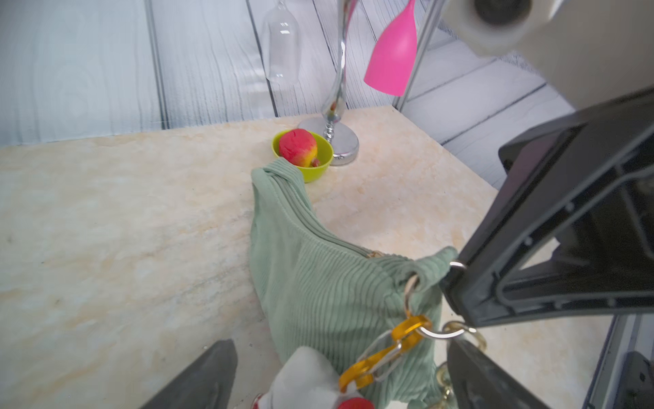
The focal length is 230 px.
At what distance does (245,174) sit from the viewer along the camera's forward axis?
0.402 meters

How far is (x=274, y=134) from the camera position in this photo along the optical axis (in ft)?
1.629

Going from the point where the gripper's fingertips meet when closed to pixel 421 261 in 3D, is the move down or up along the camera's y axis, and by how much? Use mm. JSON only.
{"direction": "up", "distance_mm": 33}

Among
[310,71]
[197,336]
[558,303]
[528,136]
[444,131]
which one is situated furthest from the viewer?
[444,131]

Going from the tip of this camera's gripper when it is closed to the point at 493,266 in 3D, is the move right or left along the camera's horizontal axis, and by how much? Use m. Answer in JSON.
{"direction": "right", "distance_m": 0.055}

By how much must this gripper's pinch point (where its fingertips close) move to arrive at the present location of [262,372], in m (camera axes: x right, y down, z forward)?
(-0.075, 0.099, 0.140)

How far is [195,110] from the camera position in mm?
457

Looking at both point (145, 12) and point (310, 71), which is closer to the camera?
point (145, 12)

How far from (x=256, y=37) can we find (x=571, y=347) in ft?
2.383

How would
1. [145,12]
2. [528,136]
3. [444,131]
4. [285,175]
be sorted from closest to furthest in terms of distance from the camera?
[528,136], [285,175], [145,12], [444,131]

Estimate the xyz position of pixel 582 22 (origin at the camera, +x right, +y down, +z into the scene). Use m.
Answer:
(0.083, -0.062, 0.077)

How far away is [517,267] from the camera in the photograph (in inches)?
3.07

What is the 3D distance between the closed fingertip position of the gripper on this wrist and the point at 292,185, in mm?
142

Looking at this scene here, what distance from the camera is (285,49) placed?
408 millimetres

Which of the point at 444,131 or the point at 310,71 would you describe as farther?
the point at 444,131

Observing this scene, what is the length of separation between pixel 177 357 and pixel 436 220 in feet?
1.424

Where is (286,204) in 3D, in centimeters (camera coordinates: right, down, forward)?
(-4.1, -1.0, 19.5)

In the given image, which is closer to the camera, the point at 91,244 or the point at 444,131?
the point at 91,244

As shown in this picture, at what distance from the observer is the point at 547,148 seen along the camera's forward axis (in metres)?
0.090

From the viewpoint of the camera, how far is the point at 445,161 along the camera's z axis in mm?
599

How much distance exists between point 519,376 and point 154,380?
16.49 inches

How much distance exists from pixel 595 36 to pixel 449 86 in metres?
0.671

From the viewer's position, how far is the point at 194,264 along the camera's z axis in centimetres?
28.6

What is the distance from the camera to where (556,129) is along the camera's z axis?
94 mm

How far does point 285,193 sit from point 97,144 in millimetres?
390

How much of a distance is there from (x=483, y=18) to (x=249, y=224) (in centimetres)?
32.4

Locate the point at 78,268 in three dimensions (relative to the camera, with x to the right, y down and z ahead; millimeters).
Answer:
(-287, 53, 255)
